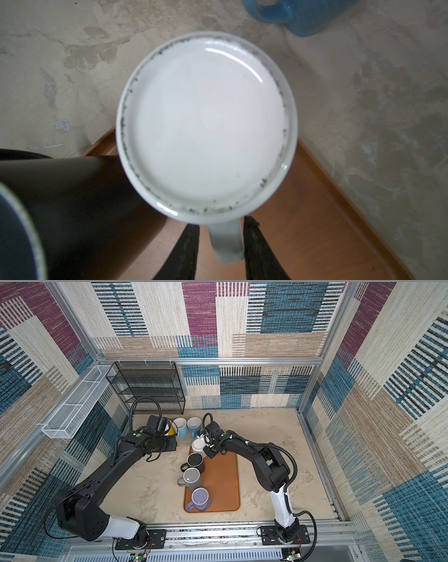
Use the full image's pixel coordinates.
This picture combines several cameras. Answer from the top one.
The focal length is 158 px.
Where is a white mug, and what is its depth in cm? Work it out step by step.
Pixel: (206, 121)
Edge pixels: (162, 213), (251, 43)
Span in the image = √((251 - 162)² + (213 - 43)²) = 192 px
Actual span ≈ 7.7 cm
Distance = focal length × actual span / span in the image = 158 × 7.7 / 192 = 6.3 cm
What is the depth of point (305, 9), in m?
0.120
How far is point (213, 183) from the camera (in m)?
0.066
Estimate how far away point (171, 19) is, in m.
0.160
